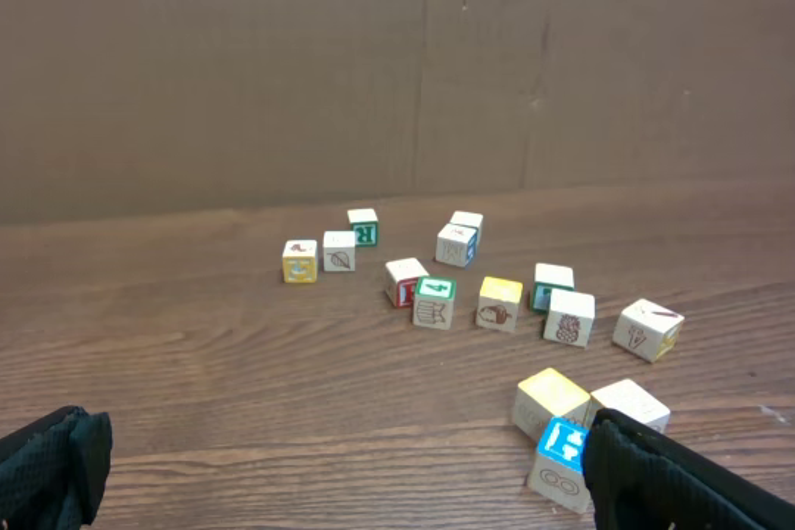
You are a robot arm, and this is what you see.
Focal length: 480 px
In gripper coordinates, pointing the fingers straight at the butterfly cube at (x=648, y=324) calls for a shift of 22.6 centimeters to the right and 11.2 centimeters down.
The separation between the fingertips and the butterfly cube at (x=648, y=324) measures 33.0 centimeters.
